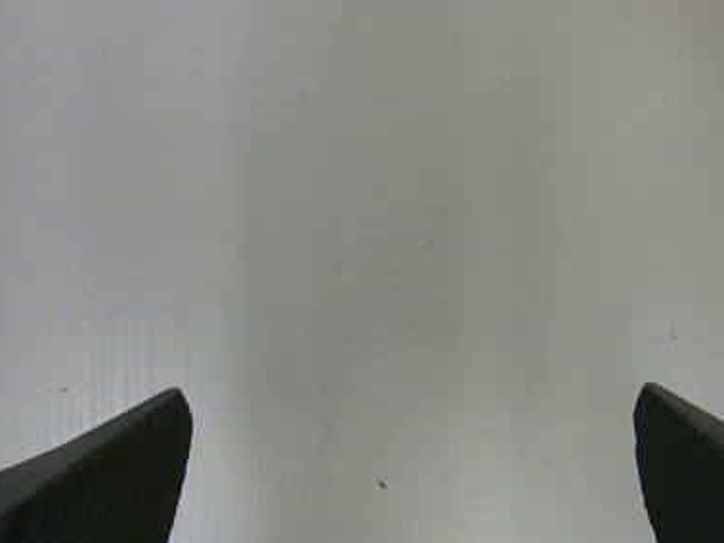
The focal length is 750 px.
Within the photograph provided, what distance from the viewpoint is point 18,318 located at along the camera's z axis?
36.3cm

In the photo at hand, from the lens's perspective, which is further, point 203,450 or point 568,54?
point 568,54

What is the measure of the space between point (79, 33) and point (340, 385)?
21.8 cm

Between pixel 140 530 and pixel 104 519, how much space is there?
15 millimetres

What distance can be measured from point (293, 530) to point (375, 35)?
0.26m

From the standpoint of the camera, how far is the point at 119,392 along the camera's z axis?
1.201ft

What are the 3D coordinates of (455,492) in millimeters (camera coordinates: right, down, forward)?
(49, 116, 384)

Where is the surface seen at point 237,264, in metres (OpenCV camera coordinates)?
(-0.062, -0.003, 0.382)

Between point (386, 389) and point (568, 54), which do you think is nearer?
point (386, 389)

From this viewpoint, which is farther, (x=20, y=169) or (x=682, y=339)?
(x=682, y=339)

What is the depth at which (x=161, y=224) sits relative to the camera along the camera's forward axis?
379 millimetres

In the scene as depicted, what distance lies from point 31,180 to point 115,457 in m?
0.29

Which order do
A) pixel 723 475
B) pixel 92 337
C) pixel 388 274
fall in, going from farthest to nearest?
pixel 388 274 > pixel 92 337 > pixel 723 475

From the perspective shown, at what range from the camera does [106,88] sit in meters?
0.38

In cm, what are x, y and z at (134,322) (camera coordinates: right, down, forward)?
(-11.0, 2.5, 37.1)

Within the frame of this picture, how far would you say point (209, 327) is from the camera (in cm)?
37.6

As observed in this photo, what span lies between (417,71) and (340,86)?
43 millimetres

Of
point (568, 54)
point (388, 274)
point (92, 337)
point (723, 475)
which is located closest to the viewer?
point (723, 475)

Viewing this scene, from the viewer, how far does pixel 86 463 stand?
105mm

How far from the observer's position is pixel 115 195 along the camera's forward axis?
37.7cm

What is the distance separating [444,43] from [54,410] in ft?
0.90

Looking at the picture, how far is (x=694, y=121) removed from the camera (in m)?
0.43

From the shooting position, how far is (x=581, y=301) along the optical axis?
0.41m
